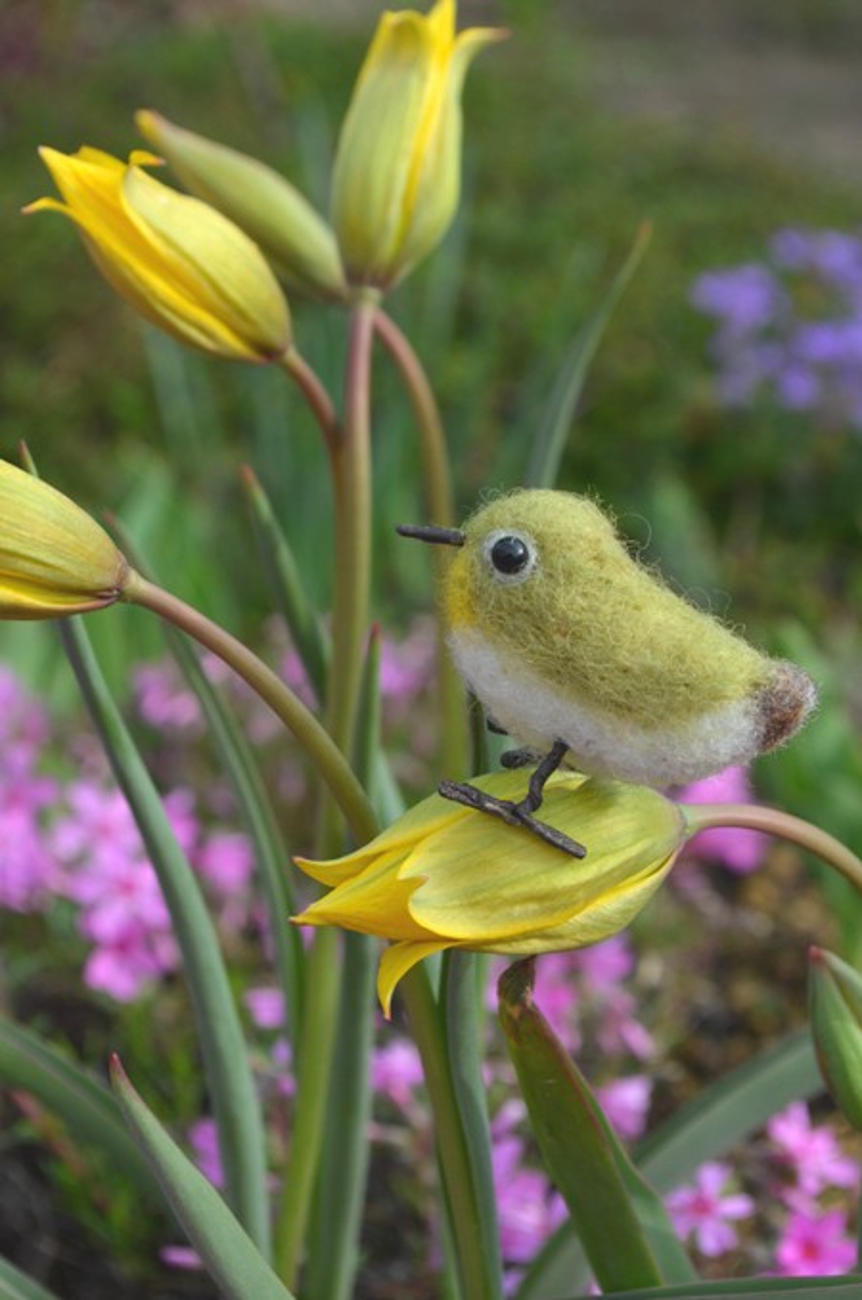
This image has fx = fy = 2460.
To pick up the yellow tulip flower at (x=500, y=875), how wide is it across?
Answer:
0.019 m.
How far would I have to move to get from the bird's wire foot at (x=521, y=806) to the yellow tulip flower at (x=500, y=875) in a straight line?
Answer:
0.008 m.
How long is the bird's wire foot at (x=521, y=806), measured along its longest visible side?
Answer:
0.017 m.
